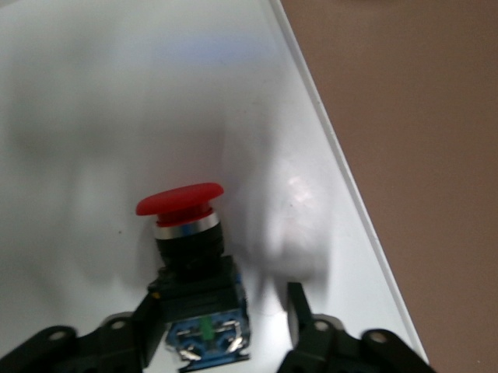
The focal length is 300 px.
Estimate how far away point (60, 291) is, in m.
0.160
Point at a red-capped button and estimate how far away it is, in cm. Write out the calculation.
Pixel: (182, 205)
Edges: (144, 215), (216, 197)
Size in pixels = √((216 − 144)² + (215 − 197)²) = 74 px
True size ≈ 3.4 cm
Depth = focal length × true size / size in pixels = 300 × 3.4 / 74 = 13.8 cm
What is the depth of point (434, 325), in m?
0.182
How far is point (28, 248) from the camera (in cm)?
15.8
